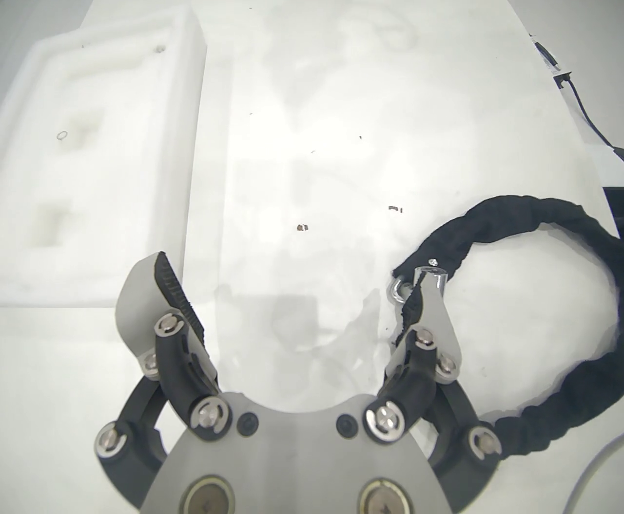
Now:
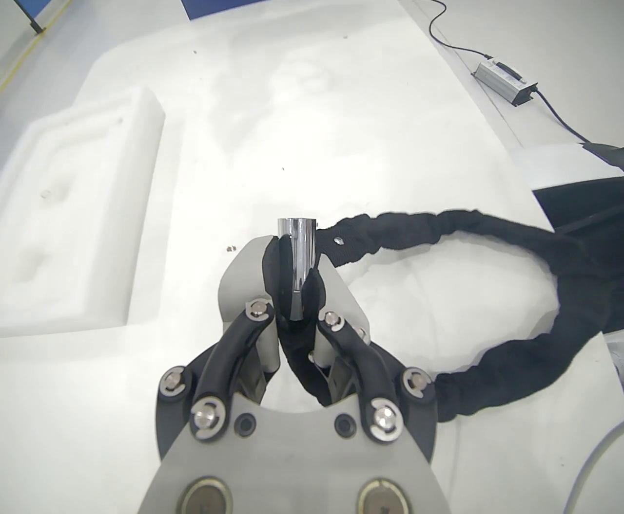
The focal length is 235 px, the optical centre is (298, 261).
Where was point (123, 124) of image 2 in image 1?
[163, 54]
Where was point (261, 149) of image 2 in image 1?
[332, 108]
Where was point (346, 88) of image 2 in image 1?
[430, 49]
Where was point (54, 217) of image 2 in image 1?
[79, 165]
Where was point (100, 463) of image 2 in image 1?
hidden
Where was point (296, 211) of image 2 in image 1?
[376, 191]
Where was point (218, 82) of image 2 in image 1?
[272, 15]
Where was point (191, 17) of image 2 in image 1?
out of view
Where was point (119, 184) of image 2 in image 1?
[165, 132]
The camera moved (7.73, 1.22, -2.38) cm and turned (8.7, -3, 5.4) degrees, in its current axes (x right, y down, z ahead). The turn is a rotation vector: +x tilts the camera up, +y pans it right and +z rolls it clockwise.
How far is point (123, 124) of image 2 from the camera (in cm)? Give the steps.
In image 1: (163, 54)
Lens distortion: too large to triangulate
Estimated depth ≈ 27.4 cm
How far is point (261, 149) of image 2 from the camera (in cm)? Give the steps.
In image 1: (332, 108)
Lens distortion: small
Corrected for the turn = (332, 108) rotated by (-8.7, 3, -5.4) degrees = (329, 151)
Shift in x = 329 − 261 = 68 px
Pixels from centre = 329 − 298 = 31 px
Depth = (focal length × move right − pixels from centre × move ahead) / shift = (235 × 7.73 − 31 × (-2.38)) / 68 = (1816.55 − (-73.78)) / 68 = 1890.33 / 68 = 27.8 cm
